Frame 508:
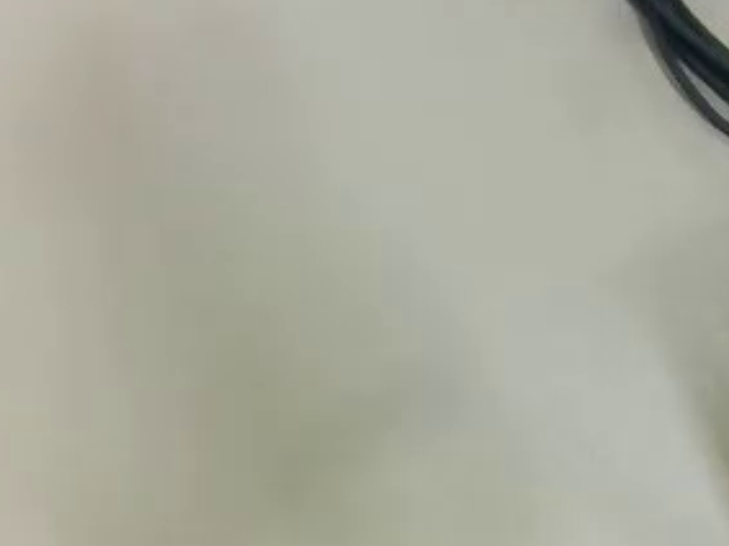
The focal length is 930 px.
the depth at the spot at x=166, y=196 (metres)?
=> 0.340
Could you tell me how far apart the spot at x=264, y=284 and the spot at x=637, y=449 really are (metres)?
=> 0.145
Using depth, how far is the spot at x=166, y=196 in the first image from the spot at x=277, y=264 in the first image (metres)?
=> 0.049
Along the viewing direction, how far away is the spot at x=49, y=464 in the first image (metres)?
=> 0.325
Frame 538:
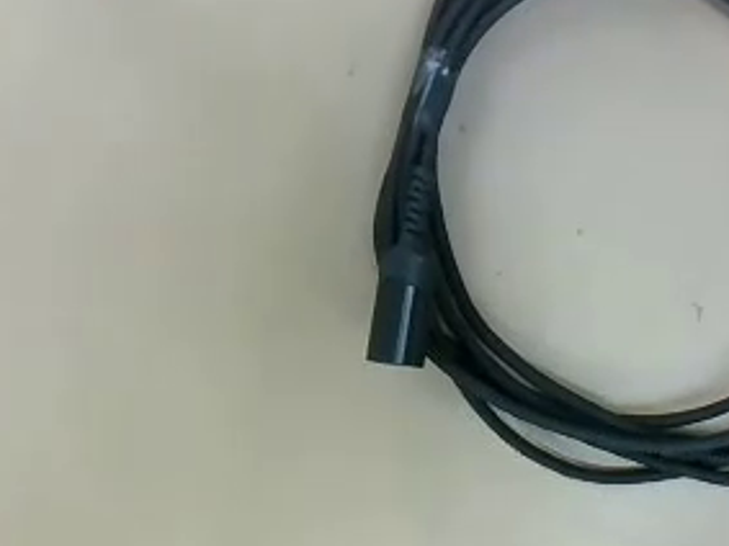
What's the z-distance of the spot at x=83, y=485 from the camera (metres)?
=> 0.289
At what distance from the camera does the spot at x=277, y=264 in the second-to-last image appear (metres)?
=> 0.333
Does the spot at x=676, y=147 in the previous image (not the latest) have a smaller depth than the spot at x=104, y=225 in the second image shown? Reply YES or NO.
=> NO
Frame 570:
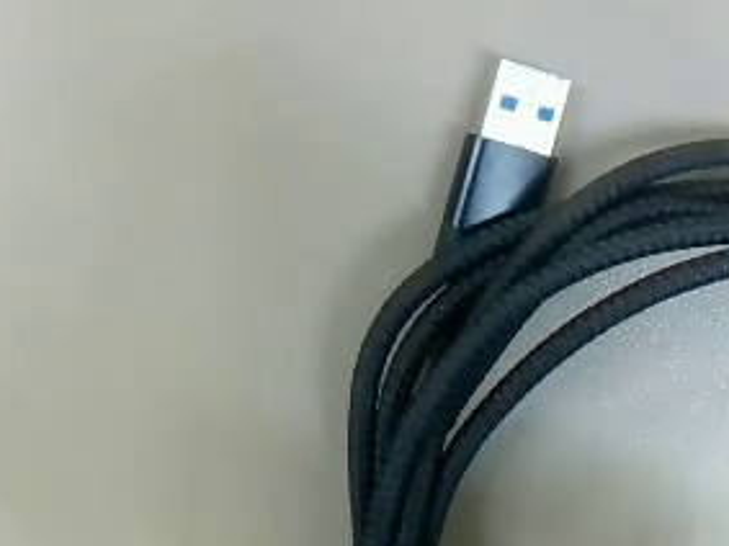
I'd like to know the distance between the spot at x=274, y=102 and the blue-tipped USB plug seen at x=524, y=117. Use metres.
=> 0.038
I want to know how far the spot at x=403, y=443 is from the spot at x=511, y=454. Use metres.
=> 0.025
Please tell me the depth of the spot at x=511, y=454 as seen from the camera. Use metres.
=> 0.151
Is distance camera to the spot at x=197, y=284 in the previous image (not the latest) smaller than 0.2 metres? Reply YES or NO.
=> NO
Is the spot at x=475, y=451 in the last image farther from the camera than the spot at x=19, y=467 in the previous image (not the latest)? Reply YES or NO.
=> NO
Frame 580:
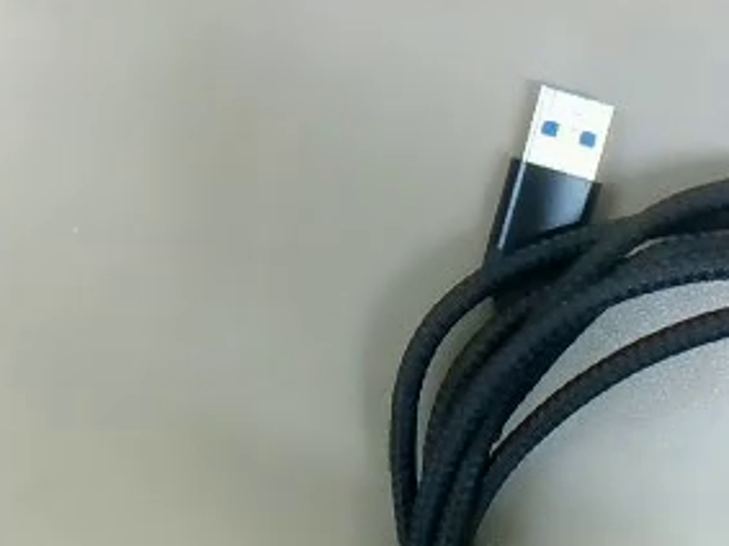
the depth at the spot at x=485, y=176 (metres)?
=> 0.146
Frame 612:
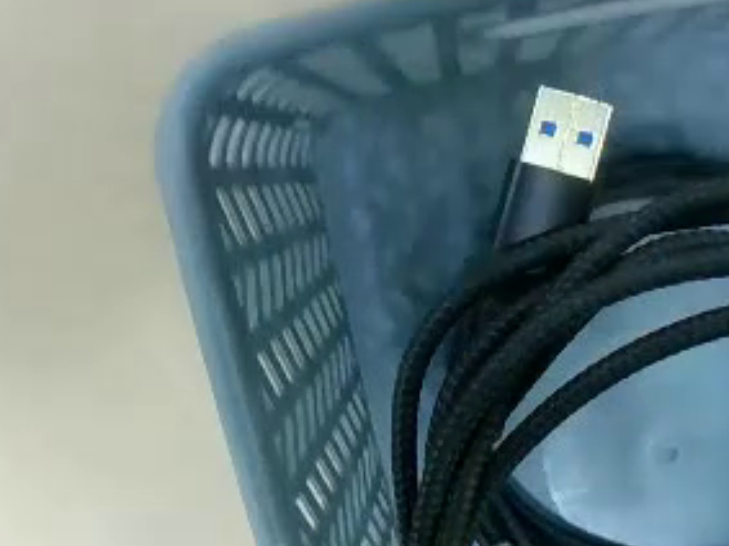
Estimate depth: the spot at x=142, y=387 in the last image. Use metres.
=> 0.324
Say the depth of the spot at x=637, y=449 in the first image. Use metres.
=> 0.314
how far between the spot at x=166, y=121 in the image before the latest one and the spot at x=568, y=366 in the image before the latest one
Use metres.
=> 0.076
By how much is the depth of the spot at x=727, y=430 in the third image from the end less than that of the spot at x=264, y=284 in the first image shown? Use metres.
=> 0.182
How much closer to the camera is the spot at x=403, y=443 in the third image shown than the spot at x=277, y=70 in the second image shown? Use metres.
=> 0.145
